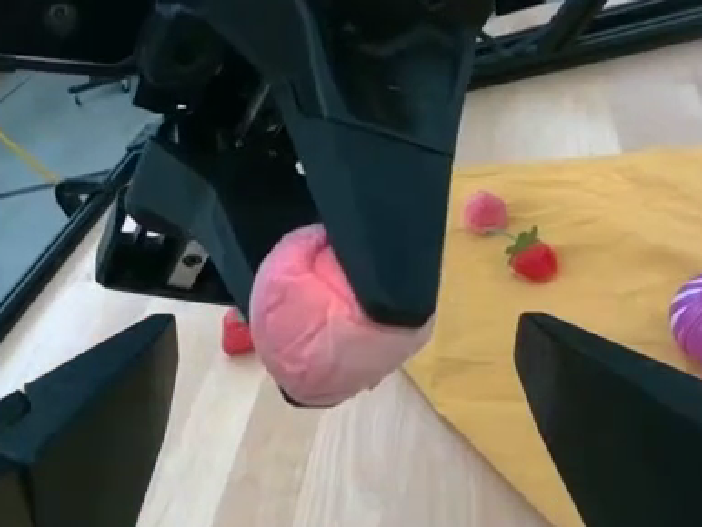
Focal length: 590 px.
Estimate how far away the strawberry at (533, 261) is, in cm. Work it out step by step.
Physical size ≈ 3.2 cm
Edge pixels: (516, 236), (547, 281)
Size in the image = √((547 − 516)² + (281 − 236)²) = 55 px
Depth = focal length × physical size / size in the image = 590 × 3.2 / 55 = 34.3 cm
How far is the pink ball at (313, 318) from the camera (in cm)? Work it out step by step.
Physical size ≈ 2.8 cm
Edge pixels: (260, 270), (380, 379)
Size in the image = √((380 − 260)² + (379 − 270)²) = 162 px
Depth = focal length × physical size / size in the image = 590 × 2.8 / 162 = 10.2 cm
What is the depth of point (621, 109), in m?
0.469
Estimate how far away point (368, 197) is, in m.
0.098
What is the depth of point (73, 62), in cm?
14.9
